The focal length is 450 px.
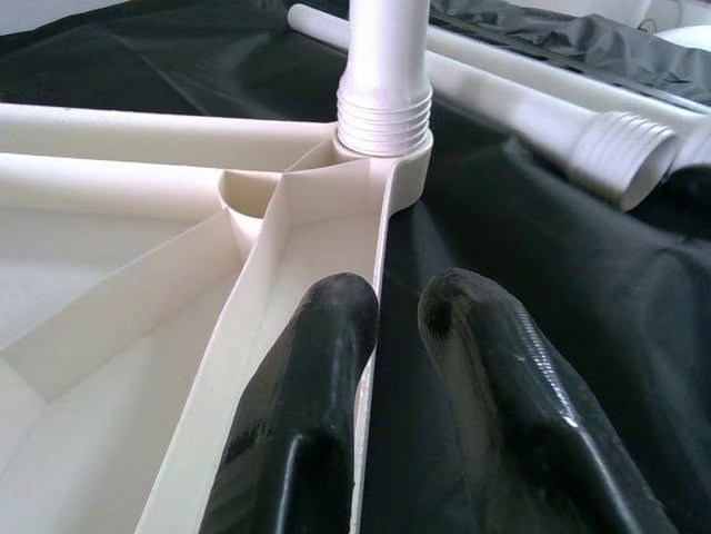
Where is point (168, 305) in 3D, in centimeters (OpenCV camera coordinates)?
(-8.2, 1.7, 19.4)

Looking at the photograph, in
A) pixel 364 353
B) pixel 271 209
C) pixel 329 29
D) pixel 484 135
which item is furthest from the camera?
pixel 329 29

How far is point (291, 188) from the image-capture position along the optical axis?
223mm

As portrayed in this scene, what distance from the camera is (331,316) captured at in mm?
75

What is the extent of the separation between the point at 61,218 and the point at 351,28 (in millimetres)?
181

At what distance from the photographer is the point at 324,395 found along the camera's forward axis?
0.198 ft

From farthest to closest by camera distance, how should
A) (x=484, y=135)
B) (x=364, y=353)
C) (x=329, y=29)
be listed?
1. (x=329, y=29)
2. (x=484, y=135)
3. (x=364, y=353)

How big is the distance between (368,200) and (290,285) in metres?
0.062

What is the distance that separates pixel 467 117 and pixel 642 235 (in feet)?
0.470

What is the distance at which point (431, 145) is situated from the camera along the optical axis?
0.780ft

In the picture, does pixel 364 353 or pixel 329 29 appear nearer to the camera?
pixel 364 353

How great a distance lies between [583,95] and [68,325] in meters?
0.331

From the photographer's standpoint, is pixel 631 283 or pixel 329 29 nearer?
pixel 631 283

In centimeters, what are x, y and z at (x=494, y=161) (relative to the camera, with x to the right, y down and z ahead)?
(8.4, -6.4, 27.8)

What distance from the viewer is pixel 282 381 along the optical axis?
63mm

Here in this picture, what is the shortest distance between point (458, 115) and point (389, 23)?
134mm

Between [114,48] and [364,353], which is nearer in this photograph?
[364,353]

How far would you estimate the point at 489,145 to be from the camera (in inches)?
11.47

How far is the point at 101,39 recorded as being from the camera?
40.7 centimetres

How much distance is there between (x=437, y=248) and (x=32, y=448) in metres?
0.184

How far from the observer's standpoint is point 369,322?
8.8 centimetres

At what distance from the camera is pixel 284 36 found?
44.1 centimetres

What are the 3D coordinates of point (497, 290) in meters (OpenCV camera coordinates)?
(0.024, 0.004, 0.079)
